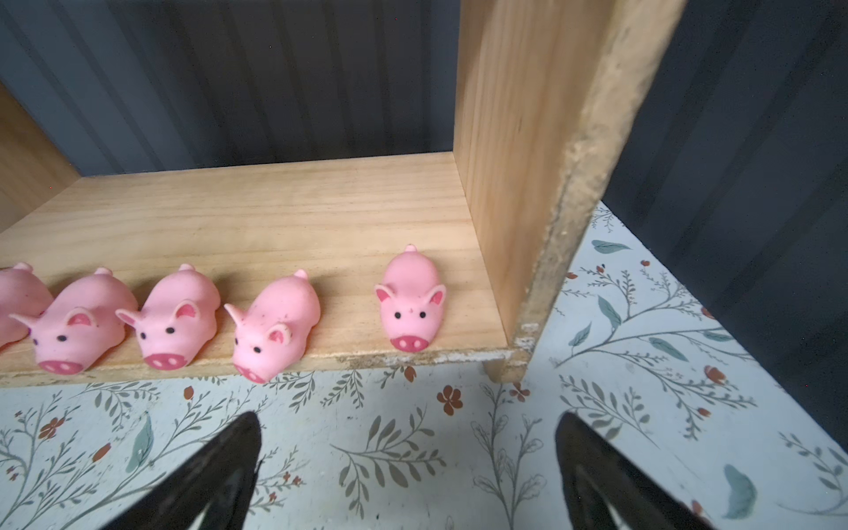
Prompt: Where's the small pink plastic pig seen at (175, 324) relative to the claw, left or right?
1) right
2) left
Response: 2

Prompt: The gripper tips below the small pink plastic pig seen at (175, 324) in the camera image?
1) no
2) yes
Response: 2

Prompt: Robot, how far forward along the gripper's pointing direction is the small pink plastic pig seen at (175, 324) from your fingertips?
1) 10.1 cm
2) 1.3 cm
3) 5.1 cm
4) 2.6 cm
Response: 3

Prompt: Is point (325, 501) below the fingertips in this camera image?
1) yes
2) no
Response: 1

